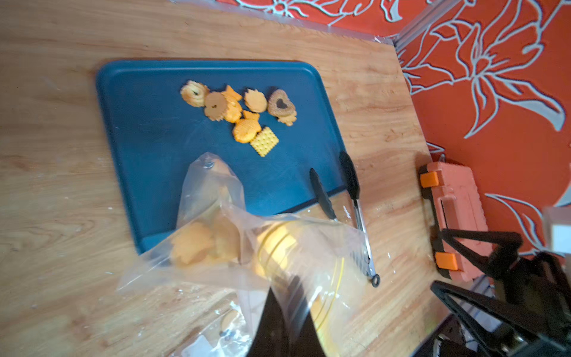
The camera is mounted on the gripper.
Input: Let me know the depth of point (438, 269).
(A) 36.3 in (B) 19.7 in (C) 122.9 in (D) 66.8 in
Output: B
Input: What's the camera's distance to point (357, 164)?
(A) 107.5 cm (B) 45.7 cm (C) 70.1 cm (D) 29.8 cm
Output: B
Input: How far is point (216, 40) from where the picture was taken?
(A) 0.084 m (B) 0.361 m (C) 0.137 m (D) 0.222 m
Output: B
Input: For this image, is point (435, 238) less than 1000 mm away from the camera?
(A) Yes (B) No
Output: A
